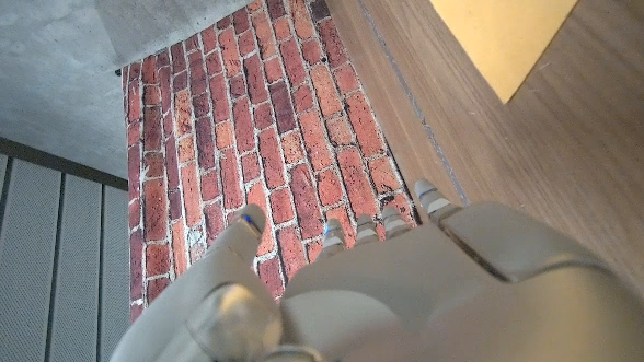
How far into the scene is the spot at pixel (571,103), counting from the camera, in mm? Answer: 128
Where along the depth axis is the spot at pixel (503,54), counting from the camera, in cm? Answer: 16.1
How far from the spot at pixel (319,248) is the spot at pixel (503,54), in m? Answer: 0.509
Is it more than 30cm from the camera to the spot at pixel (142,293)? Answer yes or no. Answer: Yes.
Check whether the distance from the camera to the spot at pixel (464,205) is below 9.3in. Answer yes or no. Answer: No.
